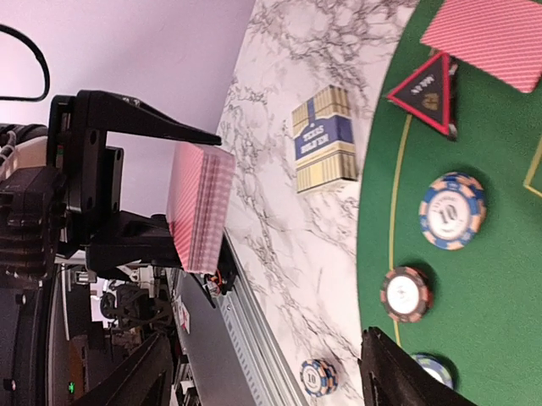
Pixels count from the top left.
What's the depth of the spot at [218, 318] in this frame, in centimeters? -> Approx. 52.0 centimeters.
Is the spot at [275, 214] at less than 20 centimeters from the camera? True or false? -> False.
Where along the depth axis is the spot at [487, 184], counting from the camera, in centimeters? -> Approx. 13.7 centimeters.
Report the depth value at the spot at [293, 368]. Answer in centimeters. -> Approx. 29.9 centimeters.
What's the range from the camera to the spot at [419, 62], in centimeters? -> Approx. 17.8 centimeters.
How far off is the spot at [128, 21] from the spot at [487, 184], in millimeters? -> Approx. 585 millimeters.
